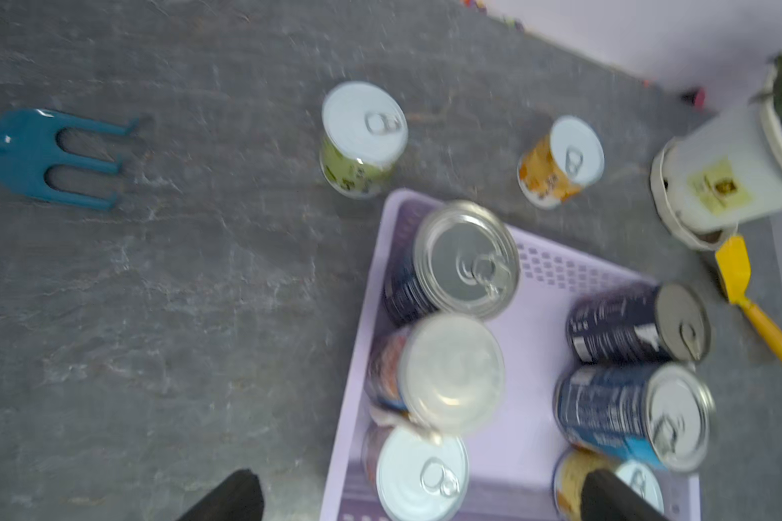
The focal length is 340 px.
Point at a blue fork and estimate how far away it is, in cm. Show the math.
Location: (16, 142)
Edges: (26, 195), (35, 109)
Size in pixels = sqrt((35 - 26)^2 + (195 - 109)^2) = 86 px
Physical size: about 6.8 cm
Distance from the camera = focal length * physical size / size in pixels = 340 * 6.8 / 86 = 26.9 cm
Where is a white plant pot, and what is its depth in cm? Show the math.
Location: (733, 173)
Edges: (729, 110), (754, 218)
Size in pixels = sqrt((754 - 729)^2 + (218 - 110)^2) = 111 px
Physical size: about 13.4 cm
Distance from the camera = focal length * physical size / size in pixels = 340 * 13.4 / 111 = 41.0 cm
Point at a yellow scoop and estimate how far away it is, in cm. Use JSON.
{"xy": [730, 255], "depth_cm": 50.0}
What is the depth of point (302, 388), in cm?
30.1
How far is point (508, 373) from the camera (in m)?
0.367
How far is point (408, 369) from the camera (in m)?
0.189
